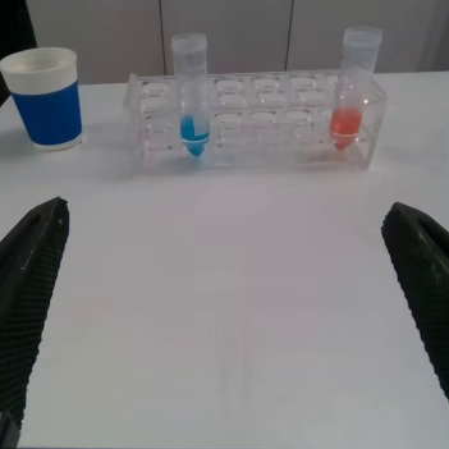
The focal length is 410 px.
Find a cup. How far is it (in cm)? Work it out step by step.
Location: (45, 108)
Endpoints: (36, 49), (43, 149)
Apparent span = √((43 − 36)² + (149 − 49)²) = 100 px
True span ≈ 10.7 cm
Depth = focal length × true span / apparent span = 410 × 10.7 / 100 = 43.9 cm
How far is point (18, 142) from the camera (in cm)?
48.3
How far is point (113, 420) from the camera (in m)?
0.235
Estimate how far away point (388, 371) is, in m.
0.250
